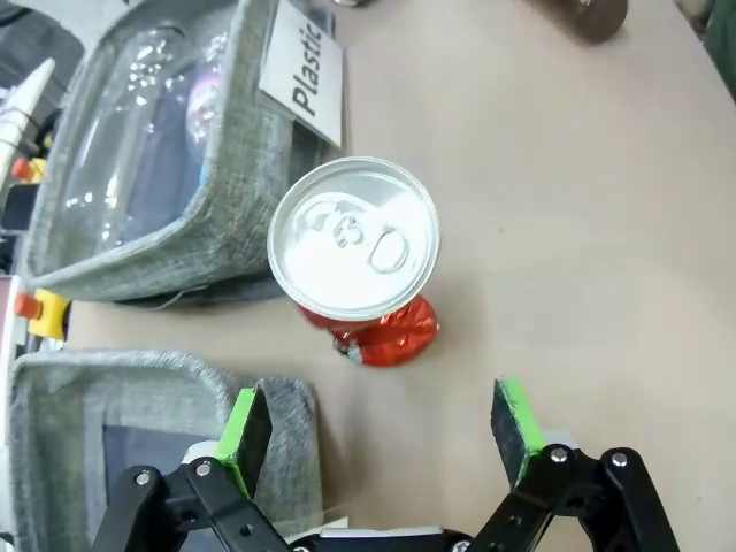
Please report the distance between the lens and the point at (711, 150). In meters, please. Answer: 0.20 meters
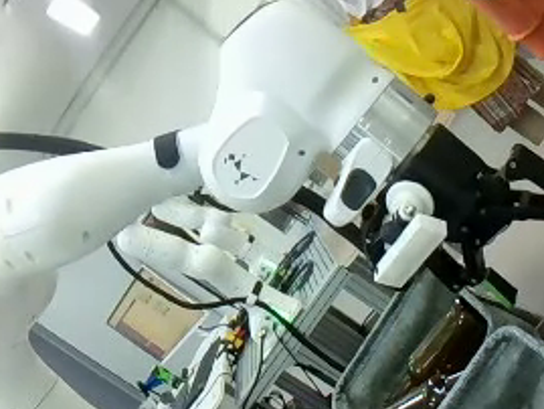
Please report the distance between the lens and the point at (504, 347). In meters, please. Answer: 0.55 meters
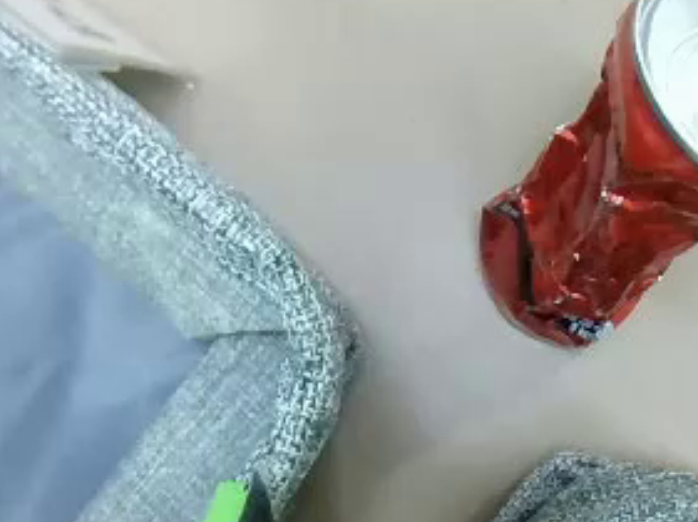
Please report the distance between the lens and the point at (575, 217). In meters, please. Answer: 0.20 meters
